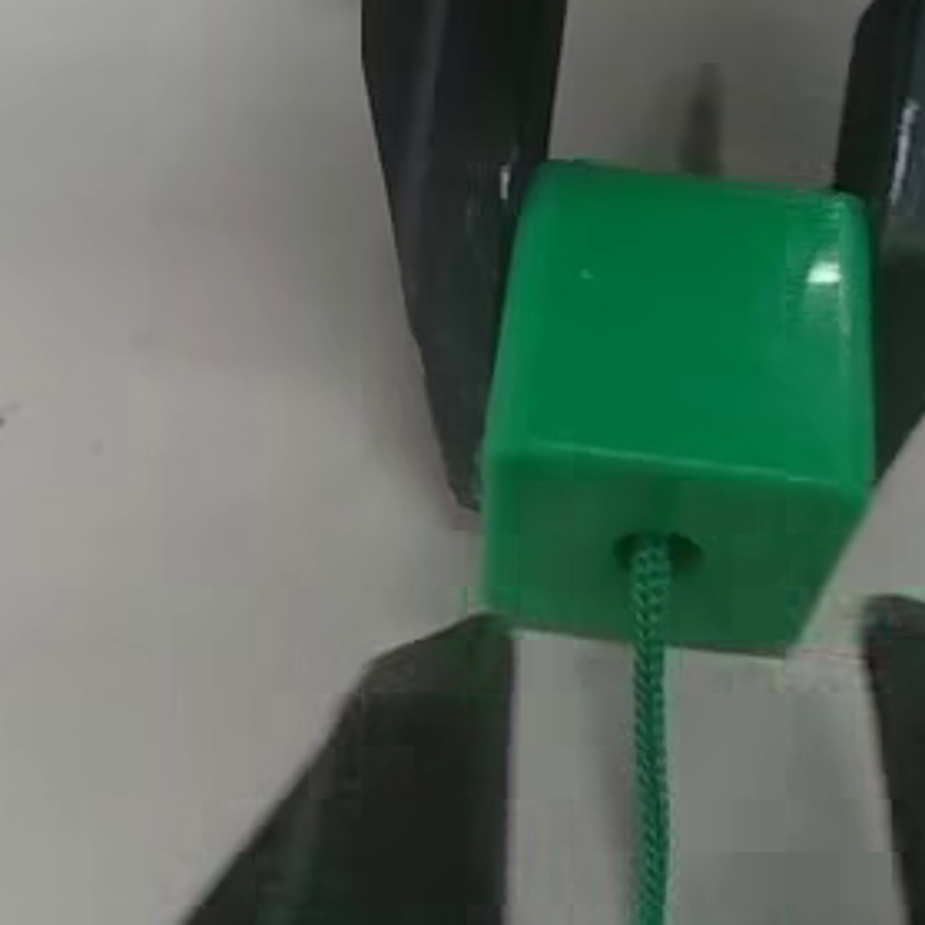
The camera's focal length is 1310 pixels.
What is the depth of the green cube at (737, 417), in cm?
9.6
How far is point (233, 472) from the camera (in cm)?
12.2
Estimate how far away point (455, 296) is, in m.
0.105
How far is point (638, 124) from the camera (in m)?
0.140
